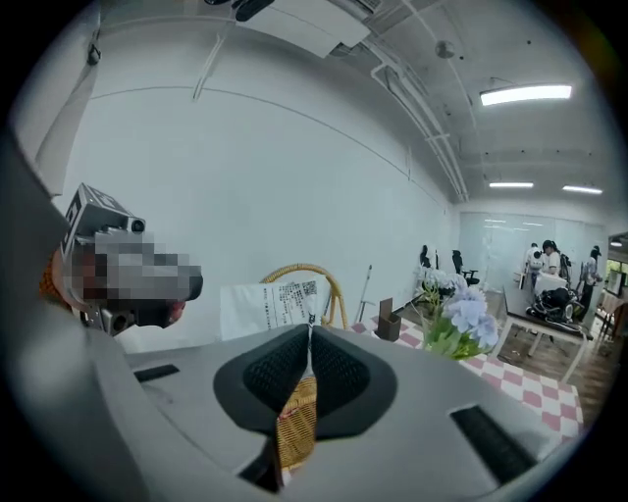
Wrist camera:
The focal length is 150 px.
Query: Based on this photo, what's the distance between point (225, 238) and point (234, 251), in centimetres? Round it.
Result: 10 cm
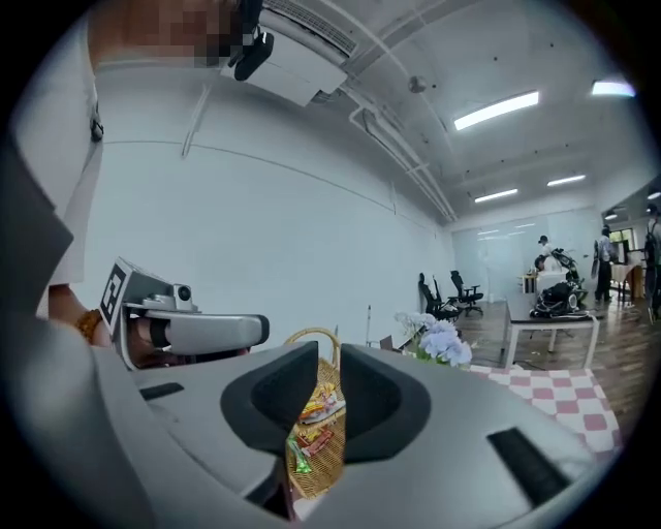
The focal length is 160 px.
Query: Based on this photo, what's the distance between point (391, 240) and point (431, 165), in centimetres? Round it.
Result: 252 cm
